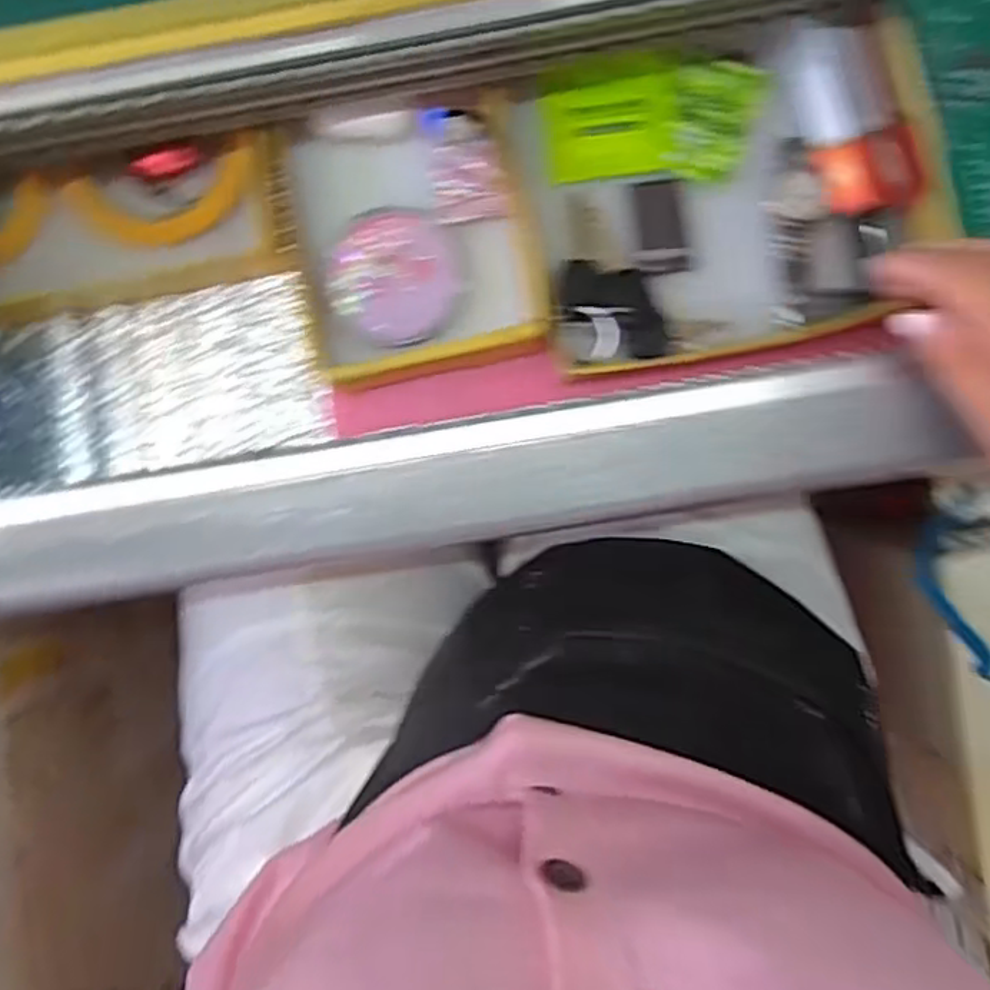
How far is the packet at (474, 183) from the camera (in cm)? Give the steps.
Edge pixels: (463, 141), (463, 225)
Physical size ≈ 4.4 cm
Apparent size = 225 - 141 = 84 px
Focal length ≈ 850 px
Depth = focal length * physical size / apparent size = 850 * 4.4 / 84 = 44.5 cm
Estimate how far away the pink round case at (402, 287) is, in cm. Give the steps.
Edge pixels: (394, 208), (394, 350)
Physical size ≈ 7.4 cm
Apparent size = 350 - 208 = 142 px
Depth = focal length * physical size / apparent size = 850 * 7.4 / 142 = 44.3 cm
